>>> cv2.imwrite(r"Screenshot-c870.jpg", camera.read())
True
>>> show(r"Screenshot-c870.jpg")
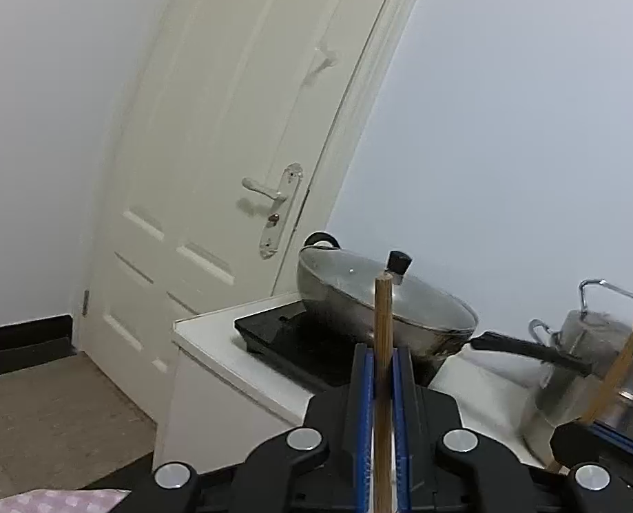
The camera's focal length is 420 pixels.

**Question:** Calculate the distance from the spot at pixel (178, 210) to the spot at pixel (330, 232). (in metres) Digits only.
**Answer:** 0.530

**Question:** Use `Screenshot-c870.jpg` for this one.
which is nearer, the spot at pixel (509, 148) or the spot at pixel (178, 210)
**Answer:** spot at pixel (509, 148)

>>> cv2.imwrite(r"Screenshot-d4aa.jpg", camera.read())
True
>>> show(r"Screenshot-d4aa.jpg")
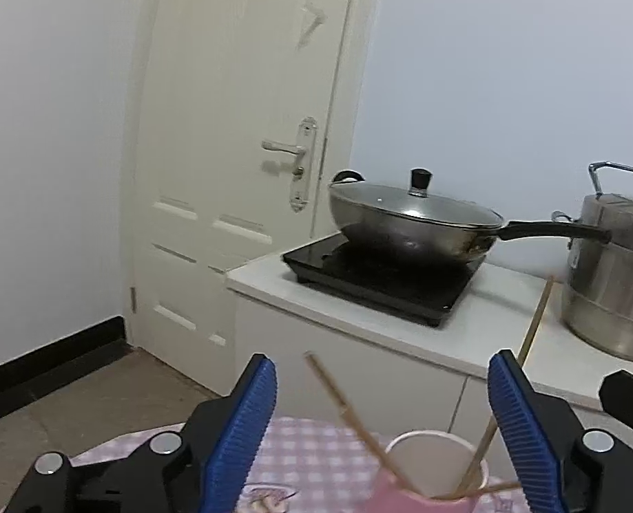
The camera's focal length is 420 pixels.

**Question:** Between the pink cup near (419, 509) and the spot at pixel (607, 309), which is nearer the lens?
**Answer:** pink cup near (419, 509)

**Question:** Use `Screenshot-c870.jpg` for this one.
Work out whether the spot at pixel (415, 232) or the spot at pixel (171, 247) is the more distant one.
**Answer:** spot at pixel (171, 247)

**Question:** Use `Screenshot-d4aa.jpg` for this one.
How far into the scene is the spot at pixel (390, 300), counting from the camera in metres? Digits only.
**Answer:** 0.598

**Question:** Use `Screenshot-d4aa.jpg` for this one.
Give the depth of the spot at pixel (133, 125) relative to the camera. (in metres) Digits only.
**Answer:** 1.482

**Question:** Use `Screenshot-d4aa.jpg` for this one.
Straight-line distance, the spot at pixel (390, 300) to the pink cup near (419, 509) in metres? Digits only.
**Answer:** 0.370

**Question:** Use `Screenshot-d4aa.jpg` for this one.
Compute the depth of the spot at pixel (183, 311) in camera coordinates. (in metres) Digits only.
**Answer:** 1.544

